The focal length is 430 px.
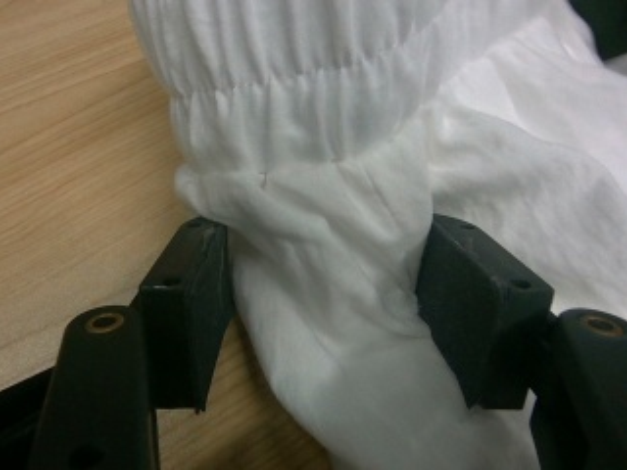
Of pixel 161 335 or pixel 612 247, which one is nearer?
pixel 161 335

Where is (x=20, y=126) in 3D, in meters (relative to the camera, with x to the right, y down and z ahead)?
(-0.088, -0.033, 0.122)

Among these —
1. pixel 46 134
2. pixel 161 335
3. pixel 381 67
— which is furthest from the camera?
pixel 46 134

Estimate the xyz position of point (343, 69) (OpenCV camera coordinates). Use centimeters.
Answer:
(0.6, -3.3, 8.6)

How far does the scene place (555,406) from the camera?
68mm

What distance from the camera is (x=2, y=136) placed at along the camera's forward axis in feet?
0.39

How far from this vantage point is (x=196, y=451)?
94 mm

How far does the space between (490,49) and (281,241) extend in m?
0.08

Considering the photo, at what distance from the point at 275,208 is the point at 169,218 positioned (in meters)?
0.04

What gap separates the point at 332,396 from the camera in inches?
3.18

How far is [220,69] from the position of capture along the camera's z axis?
0.271 ft

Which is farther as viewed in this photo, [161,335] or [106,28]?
[106,28]

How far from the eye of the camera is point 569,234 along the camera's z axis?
97mm

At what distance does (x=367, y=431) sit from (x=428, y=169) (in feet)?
0.19

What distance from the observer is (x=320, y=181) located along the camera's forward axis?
0.293 feet

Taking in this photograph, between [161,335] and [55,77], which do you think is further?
[55,77]

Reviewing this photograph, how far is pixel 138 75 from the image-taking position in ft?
0.44

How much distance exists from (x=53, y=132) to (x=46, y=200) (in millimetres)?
24

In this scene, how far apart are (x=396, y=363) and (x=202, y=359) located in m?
0.04

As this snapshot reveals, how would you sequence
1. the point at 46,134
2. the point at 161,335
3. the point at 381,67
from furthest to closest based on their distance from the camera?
the point at 46,134 > the point at 381,67 > the point at 161,335

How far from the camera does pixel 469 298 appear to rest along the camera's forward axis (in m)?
0.08

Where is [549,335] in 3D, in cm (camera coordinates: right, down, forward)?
(3.8, 1.6, 7.1)

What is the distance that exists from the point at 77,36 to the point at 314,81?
10.5cm
